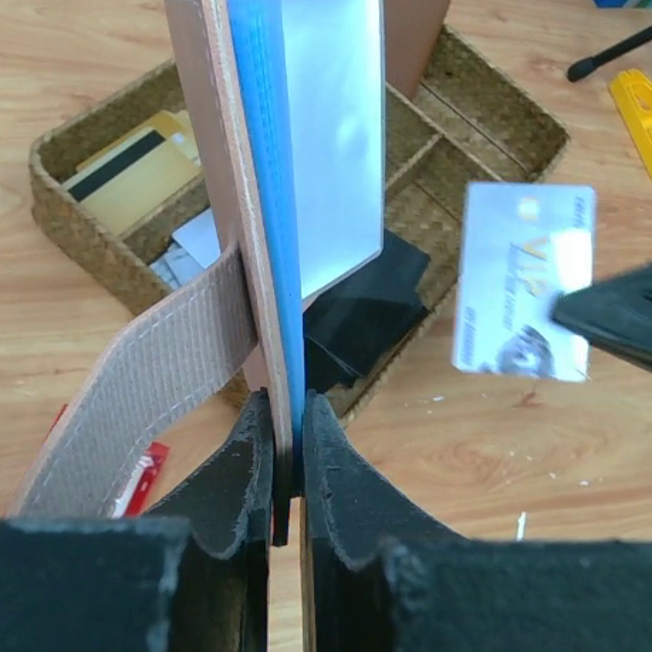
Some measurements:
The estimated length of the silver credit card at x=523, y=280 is 8 centimetres.
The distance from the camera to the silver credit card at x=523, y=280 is 27 centimetres.
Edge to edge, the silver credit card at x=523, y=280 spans 5 centimetres.
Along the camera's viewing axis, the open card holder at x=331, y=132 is 18 centimetres out.
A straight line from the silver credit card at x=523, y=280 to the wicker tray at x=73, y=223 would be 26 centimetres long.
